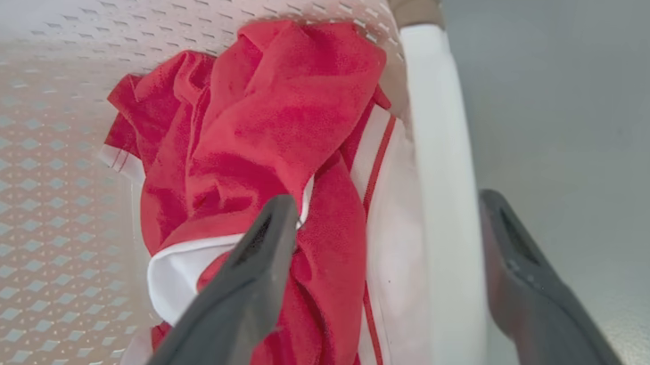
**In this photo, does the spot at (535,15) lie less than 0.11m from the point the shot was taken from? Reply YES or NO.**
NO

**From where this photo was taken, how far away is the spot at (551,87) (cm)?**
19.3cm.

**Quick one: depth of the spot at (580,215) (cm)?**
Around 19.3cm.

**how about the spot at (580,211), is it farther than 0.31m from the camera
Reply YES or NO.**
NO

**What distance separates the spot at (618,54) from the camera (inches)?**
Somewhere near 7.1in.

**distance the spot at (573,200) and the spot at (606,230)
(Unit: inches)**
I get 0.8in.

